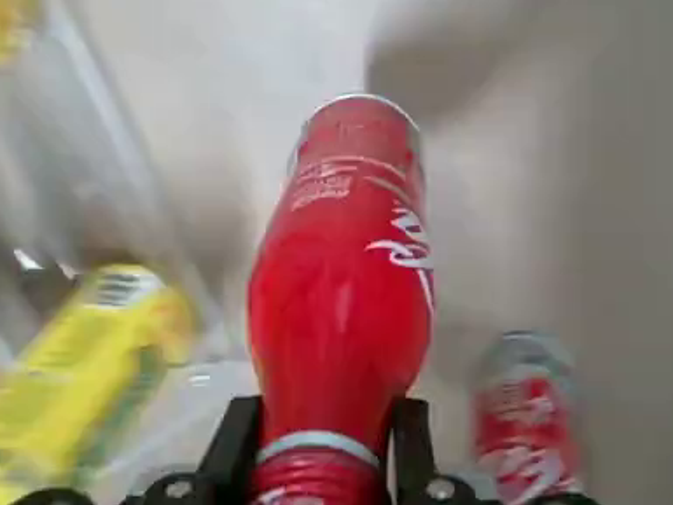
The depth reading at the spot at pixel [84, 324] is 356 mm.
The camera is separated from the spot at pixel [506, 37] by 293 mm.
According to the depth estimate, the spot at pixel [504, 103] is 309 mm from the camera.
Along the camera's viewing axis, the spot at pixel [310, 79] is 325 mm out.
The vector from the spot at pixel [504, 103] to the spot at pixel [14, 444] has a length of 256 mm.
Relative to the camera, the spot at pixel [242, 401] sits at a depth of 147 mm.
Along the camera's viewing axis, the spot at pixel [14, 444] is 285 mm out.
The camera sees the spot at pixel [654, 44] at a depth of 280 mm.
